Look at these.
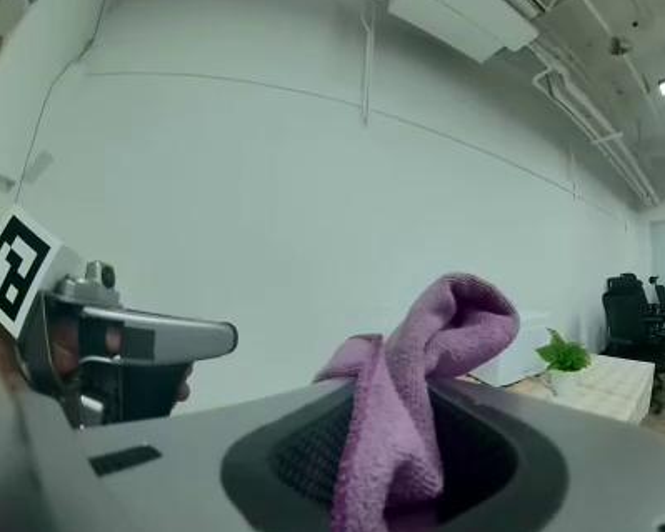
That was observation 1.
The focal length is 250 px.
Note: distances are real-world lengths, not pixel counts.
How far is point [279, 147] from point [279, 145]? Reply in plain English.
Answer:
It comes to 1cm.
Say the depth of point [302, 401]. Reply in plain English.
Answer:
The camera is 9cm from point [302, 401].
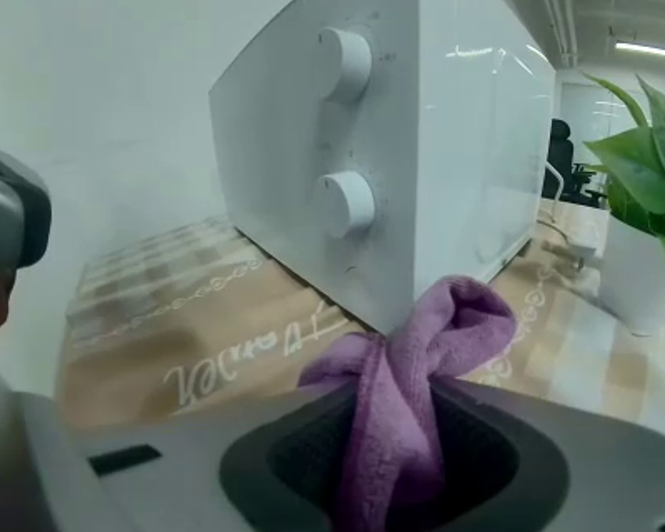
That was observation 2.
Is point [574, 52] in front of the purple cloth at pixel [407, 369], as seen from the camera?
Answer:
no
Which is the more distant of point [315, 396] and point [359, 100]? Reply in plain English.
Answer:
I think point [359, 100].
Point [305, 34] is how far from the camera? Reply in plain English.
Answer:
13cm from the camera.
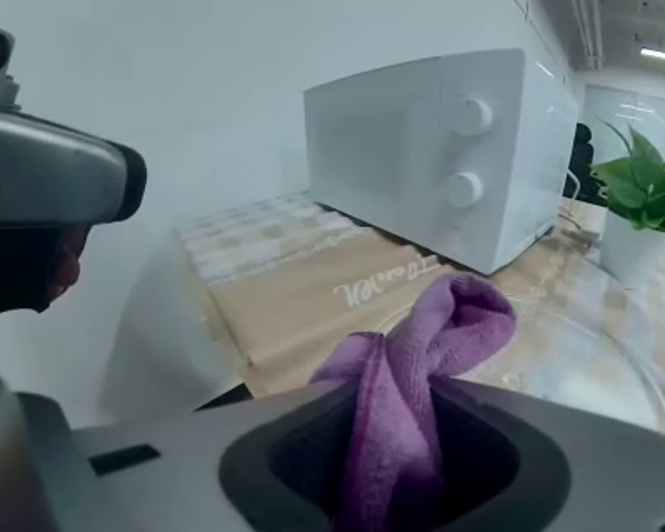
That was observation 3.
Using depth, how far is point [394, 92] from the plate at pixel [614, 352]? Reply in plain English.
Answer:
I get 39cm.
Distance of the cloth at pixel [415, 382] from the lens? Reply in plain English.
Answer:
8cm or so.
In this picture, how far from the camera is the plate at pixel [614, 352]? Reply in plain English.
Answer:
13cm, roughly.
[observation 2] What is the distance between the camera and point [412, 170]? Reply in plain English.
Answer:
Somewhere near 11cm.
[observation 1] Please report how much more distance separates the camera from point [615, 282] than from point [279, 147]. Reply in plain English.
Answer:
I'd say 29cm.
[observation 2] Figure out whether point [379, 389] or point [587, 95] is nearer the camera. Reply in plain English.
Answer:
Point [379, 389], by the look of it.
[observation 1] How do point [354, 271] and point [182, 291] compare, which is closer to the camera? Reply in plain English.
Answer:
Going with point [182, 291].
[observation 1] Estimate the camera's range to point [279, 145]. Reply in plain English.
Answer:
122cm from the camera.
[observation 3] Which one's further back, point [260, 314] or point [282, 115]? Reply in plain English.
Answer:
My answer is point [282, 115].
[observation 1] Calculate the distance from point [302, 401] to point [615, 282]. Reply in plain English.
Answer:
approx 312cm
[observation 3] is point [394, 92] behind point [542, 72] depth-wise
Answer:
yes
